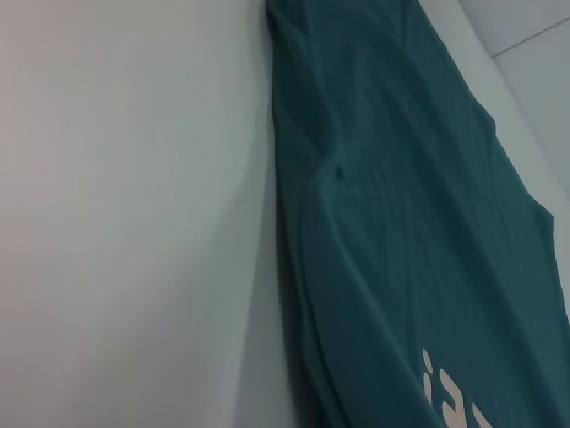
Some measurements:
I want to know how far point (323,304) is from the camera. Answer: 29 cm
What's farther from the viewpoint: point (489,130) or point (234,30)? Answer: point (489,130)
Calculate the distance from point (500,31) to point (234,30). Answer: 74 cm
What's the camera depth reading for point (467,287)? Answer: 50 cm
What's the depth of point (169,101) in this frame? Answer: 28 cm
